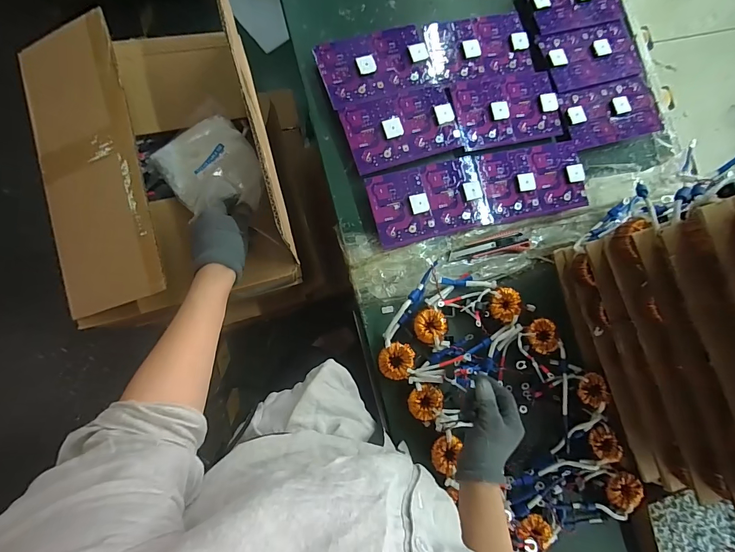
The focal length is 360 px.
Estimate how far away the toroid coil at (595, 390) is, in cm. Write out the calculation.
Edges: (594, 372), (594, 408)
Actual size ≈ 6.2 cm
Apparent size = 408 - 372 = 36 px
Distance from the camera = focal length * actual size / apparent size = 360 * 6.2 / 36 = 62.0 cm
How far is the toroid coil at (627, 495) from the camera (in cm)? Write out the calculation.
Edges: (625, 471), (625, 514)
Actual size ≈ 7.0 cm
Apparent size = 514 - 471 = 43 px
Distance from the camera = focal length * actual size / apparent size = 360 * 7.0 / 43 = 58.6 cm
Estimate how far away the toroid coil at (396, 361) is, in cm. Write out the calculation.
Edges: (396, 341), (396, 381)
Actual size ≈ 6.3 cm
Apparent size = 381 - 341 = 40 px
Distance from the camera = focal length * actual size / apparent size = 360 * 6.3 / 40 = 56.7 cm
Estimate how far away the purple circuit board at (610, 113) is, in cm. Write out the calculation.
Edges: (564, 124), (655, 101)
Actual size ≈ 17.9 cm
Apparent size = sqrt((655 - 564)^2 + (124 - 101)^2) = 94 px
Distance from the camera = focal length * actual size / apparent size = 360 * 17.9 / 94 = 68.6 cm
